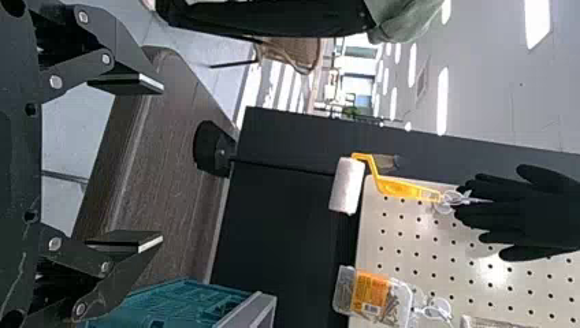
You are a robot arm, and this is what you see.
Give the depth of the point at (x=334, y=97) relative to the camera. Answer in a sentence. The point at (x=334, y=97) lies at roughly 4.31 m from the camera.
Give the depth of the point at (x=406, y=60) relative to the camera. Answer in a sentence. The point at (x=406, y=60) lies at roughly 4.19 m from the camera.
Give the depth of the point at (x=473, y=88) relative to the camera. Answer in a sentence. The point at (x=473, y=88) lies at roughly 2.77 m from the camera.
